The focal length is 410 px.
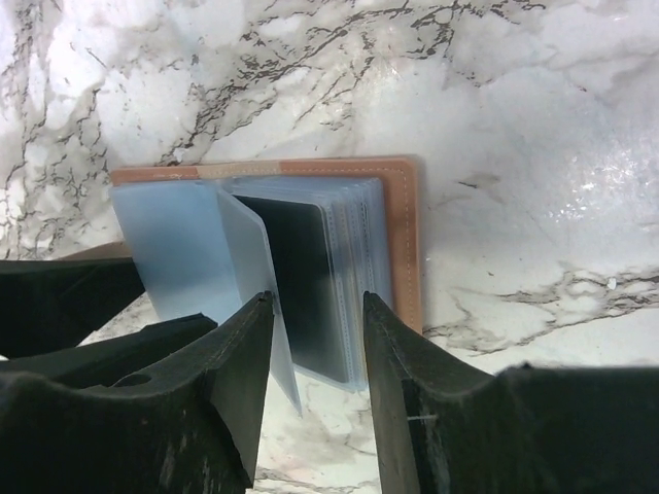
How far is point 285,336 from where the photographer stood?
160 mm

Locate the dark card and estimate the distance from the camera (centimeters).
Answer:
(299, 278), 16.0 centimeters

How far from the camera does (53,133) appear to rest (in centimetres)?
21.8

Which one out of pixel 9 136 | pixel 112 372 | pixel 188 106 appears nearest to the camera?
pixel 112 372

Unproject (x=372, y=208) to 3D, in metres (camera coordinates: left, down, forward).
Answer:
(-0.015, -0.016, 0.154)

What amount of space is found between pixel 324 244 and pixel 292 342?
0.177 feet

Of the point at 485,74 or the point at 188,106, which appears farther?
the point at 188,106

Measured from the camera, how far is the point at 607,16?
0.11 m

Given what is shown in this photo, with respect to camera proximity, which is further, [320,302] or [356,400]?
[356,400]

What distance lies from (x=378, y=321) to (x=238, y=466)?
50 millimetres

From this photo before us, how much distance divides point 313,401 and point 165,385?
18.0 cm

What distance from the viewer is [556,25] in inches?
4.65

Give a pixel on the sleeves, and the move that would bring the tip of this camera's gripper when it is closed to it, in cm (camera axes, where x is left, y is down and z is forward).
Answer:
[355, 268], offset (-1.5, -1.2, 0.7)

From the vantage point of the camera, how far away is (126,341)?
15.2cm

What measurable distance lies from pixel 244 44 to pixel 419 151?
0.262 feet

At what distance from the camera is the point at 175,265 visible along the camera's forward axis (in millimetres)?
210

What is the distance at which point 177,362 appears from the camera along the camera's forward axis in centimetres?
8.5

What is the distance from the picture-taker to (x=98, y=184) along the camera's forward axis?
223 mm

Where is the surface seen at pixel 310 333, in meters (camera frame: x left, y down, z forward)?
(0.009, 0.035, 0.169)
